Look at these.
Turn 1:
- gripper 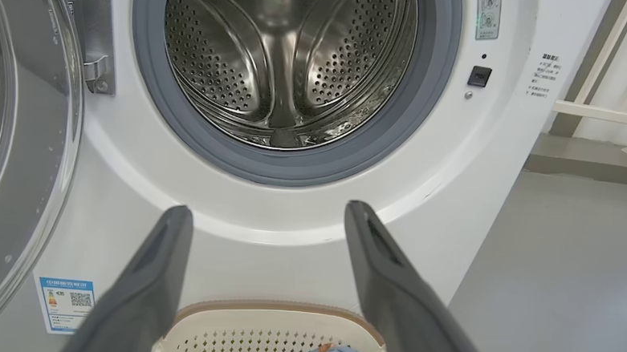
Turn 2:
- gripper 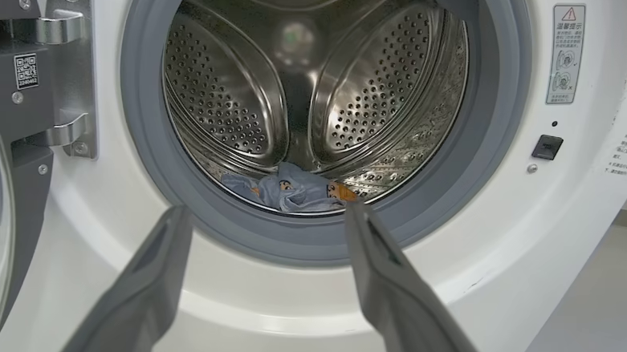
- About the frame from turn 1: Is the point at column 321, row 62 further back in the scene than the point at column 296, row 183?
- Yes.
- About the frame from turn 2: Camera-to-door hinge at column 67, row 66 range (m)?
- Roughly 0.27 m.
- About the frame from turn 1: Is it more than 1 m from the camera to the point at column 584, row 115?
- Yes.
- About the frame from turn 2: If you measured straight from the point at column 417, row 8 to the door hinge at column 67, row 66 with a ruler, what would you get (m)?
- 0.50 m
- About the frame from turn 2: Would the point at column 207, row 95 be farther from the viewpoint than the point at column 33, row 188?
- Yes.
